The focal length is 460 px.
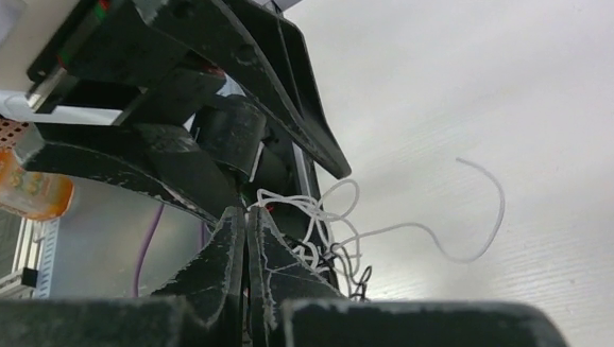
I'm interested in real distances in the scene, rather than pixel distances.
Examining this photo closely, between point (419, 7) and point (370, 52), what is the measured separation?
7.4cm

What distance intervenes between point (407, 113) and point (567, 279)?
213 millimetres

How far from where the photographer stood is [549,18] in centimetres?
46.7

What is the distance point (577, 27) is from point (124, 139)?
1.416ft

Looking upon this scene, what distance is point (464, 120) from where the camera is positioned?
0.467 m

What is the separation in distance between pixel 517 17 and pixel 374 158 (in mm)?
200

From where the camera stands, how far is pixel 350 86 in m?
0.556

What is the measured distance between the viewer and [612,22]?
1.436ft

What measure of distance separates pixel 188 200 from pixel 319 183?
1.037 ft

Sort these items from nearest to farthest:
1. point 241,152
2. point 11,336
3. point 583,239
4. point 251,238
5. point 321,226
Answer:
1. point 11,336
2. point 251,238
3. point 583,239
4. point 241,152
5. point 321,226

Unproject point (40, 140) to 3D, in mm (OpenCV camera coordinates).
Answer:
(-104, -13, 168)

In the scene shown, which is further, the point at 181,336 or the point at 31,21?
the point at 31,21

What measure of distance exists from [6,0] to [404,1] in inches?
20.26

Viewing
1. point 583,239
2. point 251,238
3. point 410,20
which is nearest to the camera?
point 251,238

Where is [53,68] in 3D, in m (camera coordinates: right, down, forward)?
(-0.096, -0.040, 0.162)

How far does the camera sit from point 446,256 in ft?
1.385

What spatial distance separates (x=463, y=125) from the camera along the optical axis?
465 millimetres

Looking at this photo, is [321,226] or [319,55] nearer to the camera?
[321,226]

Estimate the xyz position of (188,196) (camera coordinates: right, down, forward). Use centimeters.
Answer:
(-5.6, 1.1, 21.3)

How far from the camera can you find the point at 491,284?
0.396m

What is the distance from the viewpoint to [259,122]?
45.5cm

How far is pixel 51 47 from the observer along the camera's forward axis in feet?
0.509

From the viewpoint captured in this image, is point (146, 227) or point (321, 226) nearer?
point (321, 226)
